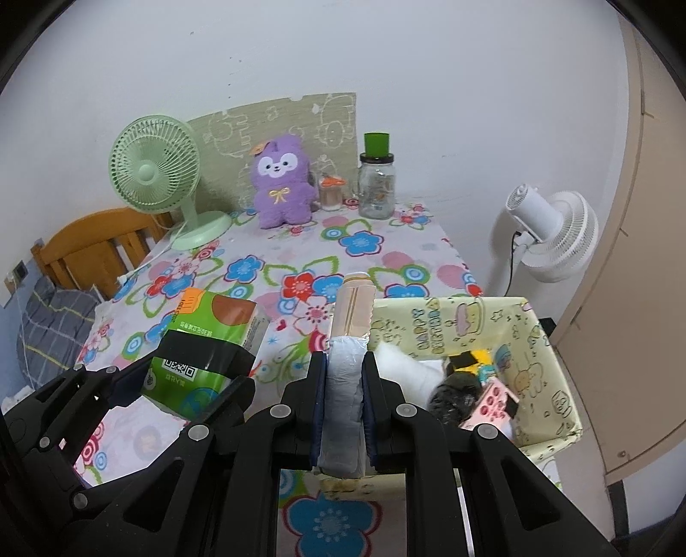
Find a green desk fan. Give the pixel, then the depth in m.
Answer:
[156, 172], 0.371 m

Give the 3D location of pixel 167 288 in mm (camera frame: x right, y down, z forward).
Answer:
(-332, -9, 428)

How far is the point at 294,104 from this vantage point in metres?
0.504

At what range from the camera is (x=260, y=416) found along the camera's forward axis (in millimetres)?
75

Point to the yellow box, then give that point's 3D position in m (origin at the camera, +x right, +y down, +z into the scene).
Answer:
(532,360), at (0.176, 0.062, 0.190)

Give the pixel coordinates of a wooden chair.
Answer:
[92,249]

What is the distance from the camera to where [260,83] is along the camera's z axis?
45.7 centimetres

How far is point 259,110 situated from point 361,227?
391 millimetres

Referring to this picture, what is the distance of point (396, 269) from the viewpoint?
0.426 meters

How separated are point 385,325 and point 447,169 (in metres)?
0.583

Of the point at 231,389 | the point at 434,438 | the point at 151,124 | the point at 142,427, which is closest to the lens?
the point at 434,438

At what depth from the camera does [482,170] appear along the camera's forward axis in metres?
0.614

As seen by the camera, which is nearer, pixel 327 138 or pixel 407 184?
pixel 327 138

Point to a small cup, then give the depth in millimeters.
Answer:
(331, 193), 583 millimeters

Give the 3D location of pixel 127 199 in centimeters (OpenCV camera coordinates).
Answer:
(-45.4, -20.2, 39.9)

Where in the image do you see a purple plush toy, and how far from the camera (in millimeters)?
(281, 187), 525 millimeters

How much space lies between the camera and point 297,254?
47.6 centimetres

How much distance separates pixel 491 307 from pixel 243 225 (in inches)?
22.10

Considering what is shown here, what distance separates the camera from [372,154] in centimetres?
48.0

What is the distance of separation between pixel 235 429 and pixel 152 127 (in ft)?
1.753

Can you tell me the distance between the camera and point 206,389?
0.110 meters

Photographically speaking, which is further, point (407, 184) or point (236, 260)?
point (407, 184)

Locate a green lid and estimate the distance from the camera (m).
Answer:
(377,145), 0.466 m
